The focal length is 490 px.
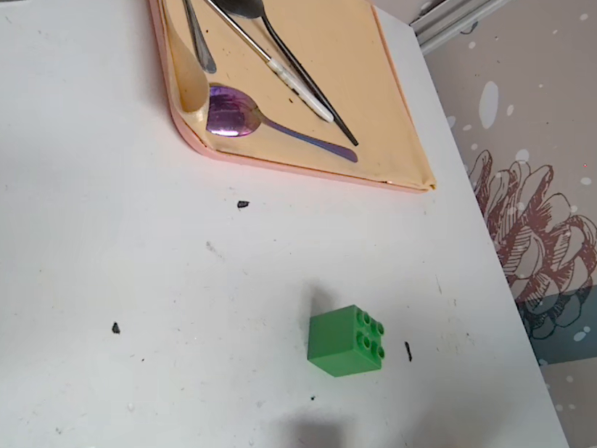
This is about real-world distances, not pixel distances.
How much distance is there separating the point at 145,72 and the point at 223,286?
0.471 feet

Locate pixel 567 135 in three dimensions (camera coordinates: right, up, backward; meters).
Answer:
(0.362, 0.115, -0.772)

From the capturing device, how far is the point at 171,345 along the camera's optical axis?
0.262 meters

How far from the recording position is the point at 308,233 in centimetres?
40.4

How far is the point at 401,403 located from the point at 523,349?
331mm

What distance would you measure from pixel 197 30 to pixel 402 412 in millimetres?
329

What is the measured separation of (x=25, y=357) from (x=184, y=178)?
15.0 cm

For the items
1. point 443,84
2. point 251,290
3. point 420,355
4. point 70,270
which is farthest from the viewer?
point 443,84

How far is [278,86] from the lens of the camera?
432 millimetres

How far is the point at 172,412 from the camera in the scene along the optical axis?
250 mm

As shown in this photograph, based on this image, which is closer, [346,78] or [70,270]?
[70,270]

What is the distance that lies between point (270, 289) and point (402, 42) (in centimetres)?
51.9

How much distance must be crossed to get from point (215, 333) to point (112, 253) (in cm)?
8.0

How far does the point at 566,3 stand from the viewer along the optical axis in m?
0.771

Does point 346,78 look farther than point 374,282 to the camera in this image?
Yes

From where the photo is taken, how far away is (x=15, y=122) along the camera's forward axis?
0.228 metres

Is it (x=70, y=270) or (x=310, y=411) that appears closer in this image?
(x=70, y=270)

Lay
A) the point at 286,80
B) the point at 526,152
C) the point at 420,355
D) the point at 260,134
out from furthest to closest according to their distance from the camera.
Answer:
the point at 526,152
the point at 420,355
the point at 286,80
the point at 260,134

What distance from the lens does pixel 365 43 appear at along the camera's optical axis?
60.4 centimetres

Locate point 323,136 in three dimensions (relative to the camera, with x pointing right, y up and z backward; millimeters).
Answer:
(18, 75, -462)

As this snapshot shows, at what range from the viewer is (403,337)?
1.537 feet

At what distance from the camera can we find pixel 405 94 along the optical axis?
68.7 cm

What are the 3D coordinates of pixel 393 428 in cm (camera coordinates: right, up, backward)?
(7.0, -15.1, -40.8)
